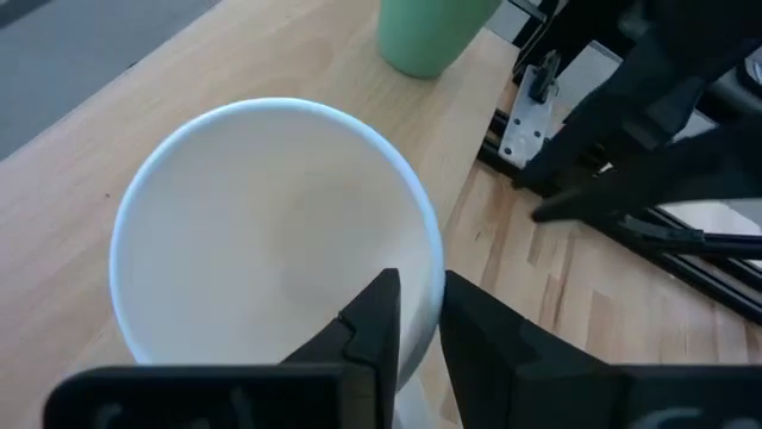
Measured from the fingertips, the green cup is 188 millimeters away.
